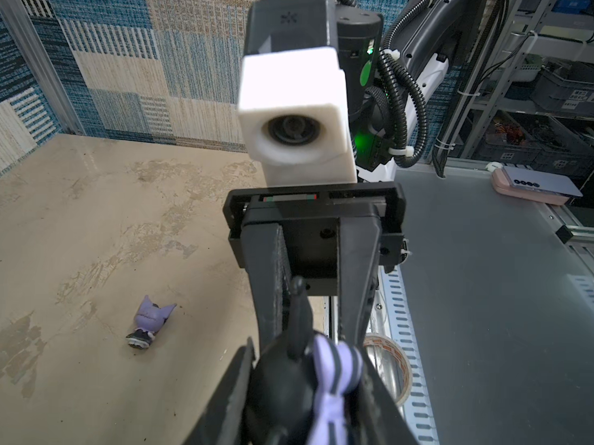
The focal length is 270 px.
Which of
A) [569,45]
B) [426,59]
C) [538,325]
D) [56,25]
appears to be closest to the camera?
[426,59]

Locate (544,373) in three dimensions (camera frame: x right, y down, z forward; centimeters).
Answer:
(36.5, 20.7, 40.2)

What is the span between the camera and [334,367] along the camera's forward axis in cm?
7.5

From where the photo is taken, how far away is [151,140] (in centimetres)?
79.7

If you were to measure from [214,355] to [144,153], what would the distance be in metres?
0.53

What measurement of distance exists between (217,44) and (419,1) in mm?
469

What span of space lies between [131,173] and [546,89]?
225.9 centimetres

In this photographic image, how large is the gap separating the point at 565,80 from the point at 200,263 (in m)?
2.19

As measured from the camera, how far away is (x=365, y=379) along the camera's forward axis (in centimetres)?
7.7

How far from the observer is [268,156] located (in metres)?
0.11

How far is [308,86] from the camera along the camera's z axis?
0.262 feet

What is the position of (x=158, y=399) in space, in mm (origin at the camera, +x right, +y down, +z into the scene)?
(-173, 207, 359)

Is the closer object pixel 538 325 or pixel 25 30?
pixel 538 325

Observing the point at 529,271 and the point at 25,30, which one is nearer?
the point at 529,271

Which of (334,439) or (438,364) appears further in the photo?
(438,364)

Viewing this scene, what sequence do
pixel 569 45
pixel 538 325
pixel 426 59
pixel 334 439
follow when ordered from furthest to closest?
1. pixel 569 45
2. pixel 538 325
3. pixel 426 59
4. pixel 334 439

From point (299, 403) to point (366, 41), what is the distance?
0.574ft

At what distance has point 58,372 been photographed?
37.2 centimetres

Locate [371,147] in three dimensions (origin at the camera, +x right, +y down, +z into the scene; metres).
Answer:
(0.066, -0.064, 0.238)

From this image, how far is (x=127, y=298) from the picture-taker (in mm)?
443

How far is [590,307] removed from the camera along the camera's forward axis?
47.7cm

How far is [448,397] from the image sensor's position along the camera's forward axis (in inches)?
14.80

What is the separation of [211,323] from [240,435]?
380 millimetres
